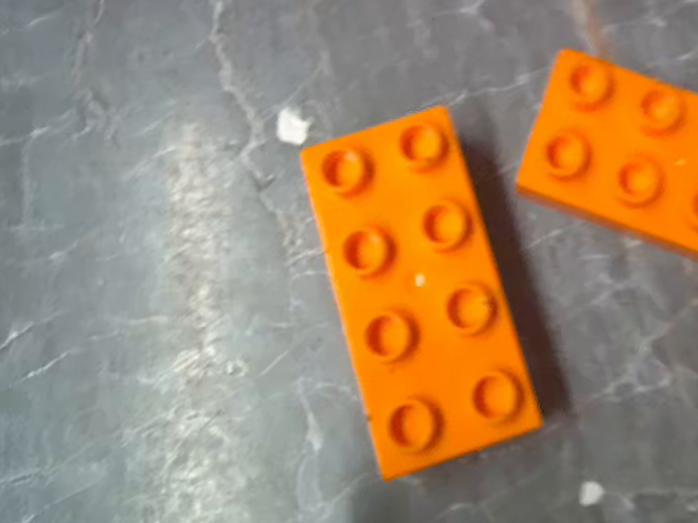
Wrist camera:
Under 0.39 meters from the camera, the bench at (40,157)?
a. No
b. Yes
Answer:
b
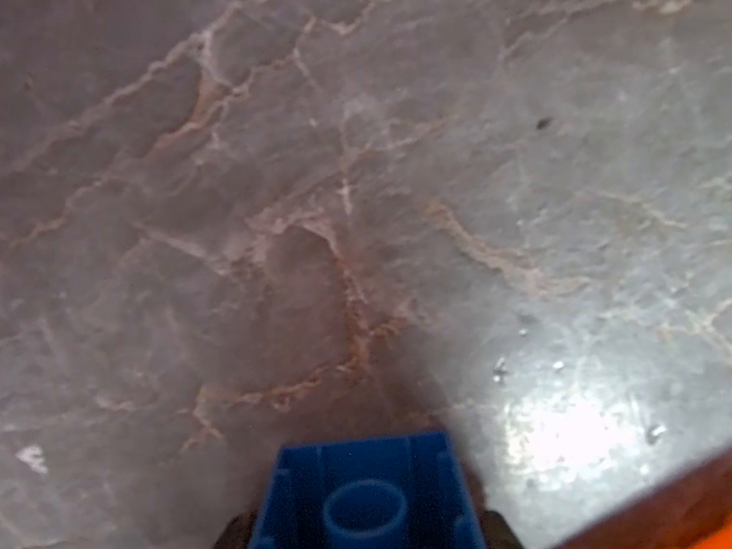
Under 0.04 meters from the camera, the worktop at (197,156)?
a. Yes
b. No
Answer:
b
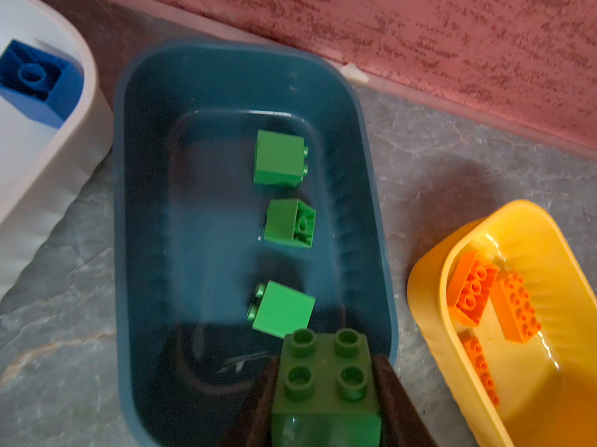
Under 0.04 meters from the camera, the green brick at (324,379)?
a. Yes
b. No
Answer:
b
